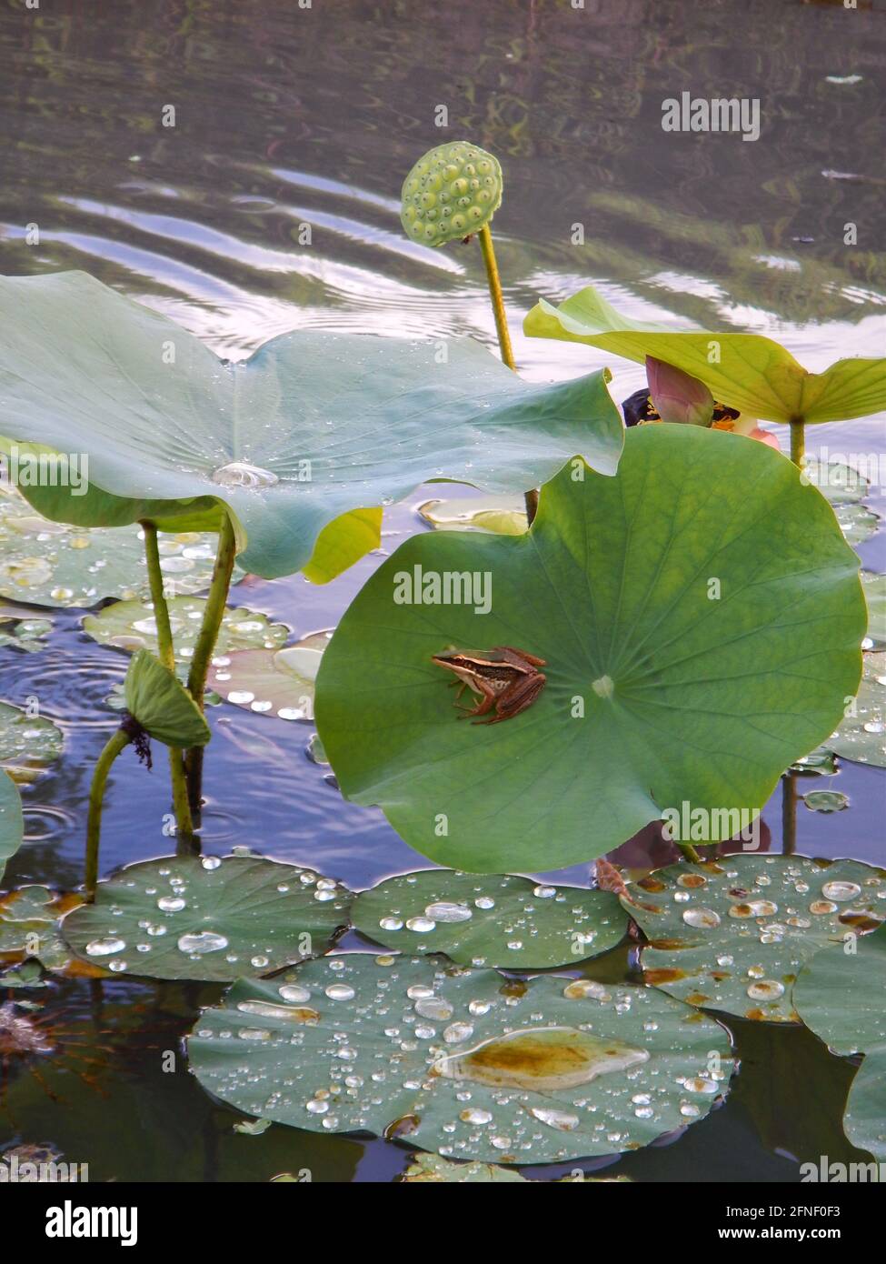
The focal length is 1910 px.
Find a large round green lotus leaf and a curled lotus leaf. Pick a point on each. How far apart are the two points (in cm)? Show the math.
Large round green lotus leaf: at (462, 1059), depth ≈ 87.9 cm
Curled lotus leaf: at (164, 703), depth ≈ 95.7 cm
Difference in the image plane ≈ 21.9 cm
Depth difference = 95.7 − 87.9 = 7.8 cm
Distance = √(difference in the image plane² + depth difference²) = √(21.9² + 7.8²) = 23.2 cm
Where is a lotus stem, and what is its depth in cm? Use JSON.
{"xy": [171, 664], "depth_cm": 104.5}
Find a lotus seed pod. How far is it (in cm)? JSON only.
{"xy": [450, 194], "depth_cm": 107.2}
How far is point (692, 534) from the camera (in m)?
1.01
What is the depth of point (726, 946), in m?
0.97
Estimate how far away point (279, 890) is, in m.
1.01
